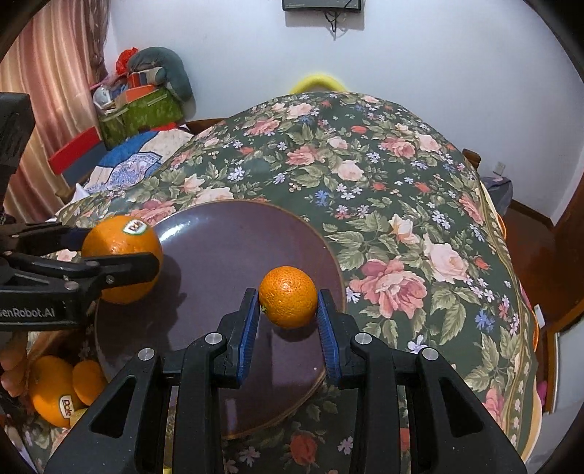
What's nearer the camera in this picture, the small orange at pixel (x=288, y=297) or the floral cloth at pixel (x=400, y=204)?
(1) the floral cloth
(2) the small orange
2
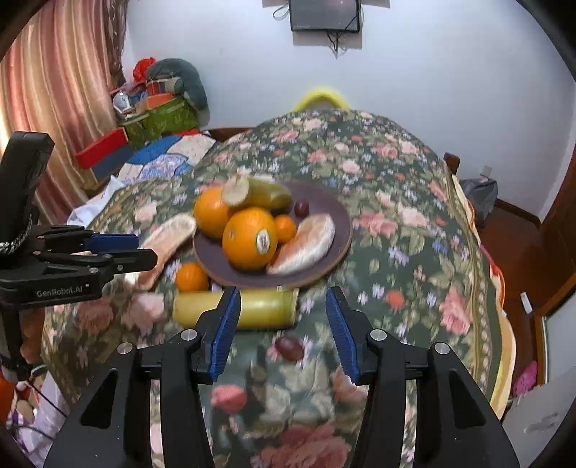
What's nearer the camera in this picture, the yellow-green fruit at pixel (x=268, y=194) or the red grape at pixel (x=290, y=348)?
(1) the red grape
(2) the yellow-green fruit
1
